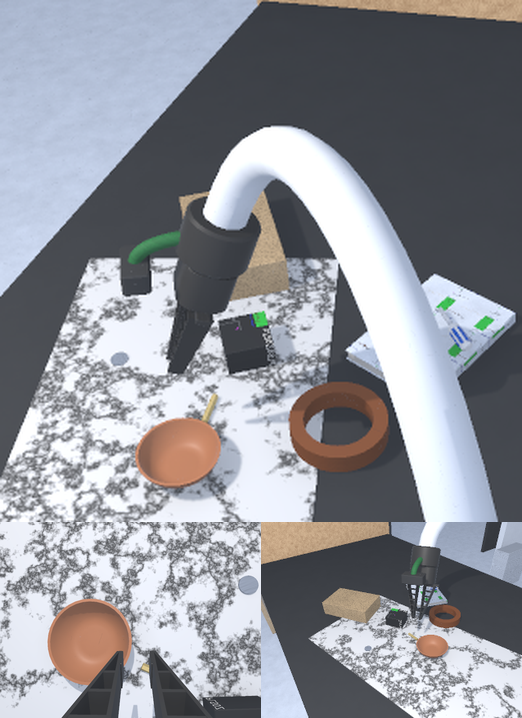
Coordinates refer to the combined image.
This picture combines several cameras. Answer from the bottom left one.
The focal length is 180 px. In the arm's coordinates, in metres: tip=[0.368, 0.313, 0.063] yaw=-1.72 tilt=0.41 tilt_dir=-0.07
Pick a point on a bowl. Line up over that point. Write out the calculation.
Bowl: pixel (87, 639)
Spot straight below the gripper: (139, 649)
Gap right in the picture ≈ -0.062 m
Gap up in the picture ≈ 0.013 m
Picture right, in the arm's axes = (cos(yaw), sin(yaw)) = (cos(-1.72), sin(-1.72)) = (-0.149, -0.989)
Picture up, in the arm's axes = (-sin(yaw), cos(yaw)) = (0.989, -0.149)
Move = gap right × picture right + gap up × picture up = -0.062 × (-0.149, -0.989) + 0.013 × (0.989, -0.149) = (0.022, 0.059) m
Target = tip + move = (0.368, 0.313) + (0.022, 0.059) = (0.390, 0.372) m
Distance to move = √(0.022² + 0.059²) = 0.063 m
Lined up before moving (within 0.02 m)? 0.063 ≥ 0.02, so no
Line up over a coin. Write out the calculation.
Coin: pixel (248, 584)
Spot straight below the gripper: (139, 649)
Gap right in the picture ≈ 0.129 m
Gap up in the picture ≈ 0.075 m
Picture right, in the arm's axes = (cos(yaw), sin(yaw)) = (cos(-1.72), sin(-1.72)) = (-0.149, -0.989)
Picture up, in the arm's axes = (-sin(yaw), cos(yaw)) = (0.989, -0.149)
Move = gap right × picture right + gap up × picture up = 0.129 × (-0.149, -0.989) + 0.075 × (0.989, -0.149) = (0.055, -0.139) m
Target = tip + move = (0.368, 0.313) + (0.055, -0.139) = (0.423, 0.174) m
Distance to move = √(0.055² + (-0.139)²) = 0.149 m
Lined up before moving (within 0.02 m)? 0.149 ≥ 0.02, so no
